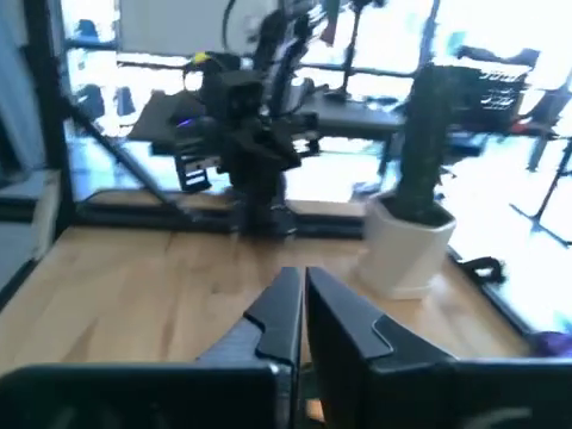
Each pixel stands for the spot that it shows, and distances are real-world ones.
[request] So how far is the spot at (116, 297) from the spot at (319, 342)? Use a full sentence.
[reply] distance from the spot at (116, 297) to the spot at (319, 342) is roughly 53.3 cm
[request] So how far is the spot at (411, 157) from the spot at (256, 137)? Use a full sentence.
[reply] distance from the spot at (411, 157) to the spot at (256, 137) is roughly 23.6 cm
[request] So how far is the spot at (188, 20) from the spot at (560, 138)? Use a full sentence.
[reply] distance from the spot at (188, 20) to the spot at (560, 138) is roughly 269.9 cm
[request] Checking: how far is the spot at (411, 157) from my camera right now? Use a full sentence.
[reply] Measured from the camera, the spot at (411, 157) is 56.3 cm away.
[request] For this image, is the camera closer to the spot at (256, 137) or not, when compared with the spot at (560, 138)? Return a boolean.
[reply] True
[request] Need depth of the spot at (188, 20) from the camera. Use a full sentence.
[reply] The z-distance from the camera to the spot at (188, 20) is 258.8 cm.
